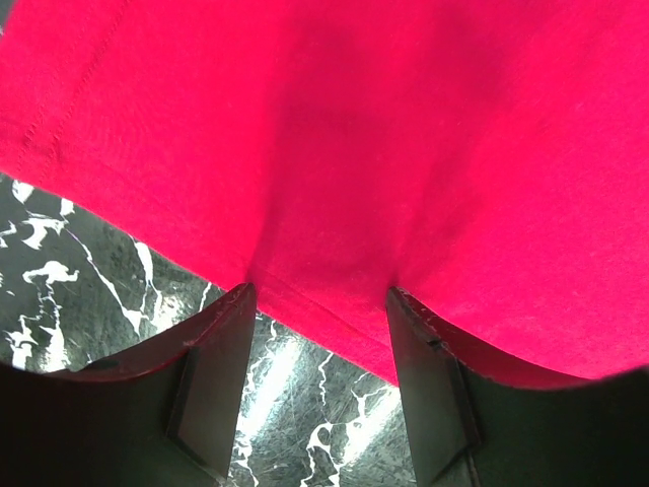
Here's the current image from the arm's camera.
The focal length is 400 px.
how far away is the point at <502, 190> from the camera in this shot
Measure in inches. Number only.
5.1
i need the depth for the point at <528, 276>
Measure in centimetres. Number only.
14.6
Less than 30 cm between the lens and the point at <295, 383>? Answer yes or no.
yes
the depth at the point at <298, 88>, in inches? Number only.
4.6
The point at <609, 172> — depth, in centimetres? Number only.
12.5
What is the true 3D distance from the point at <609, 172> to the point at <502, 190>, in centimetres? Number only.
3.3
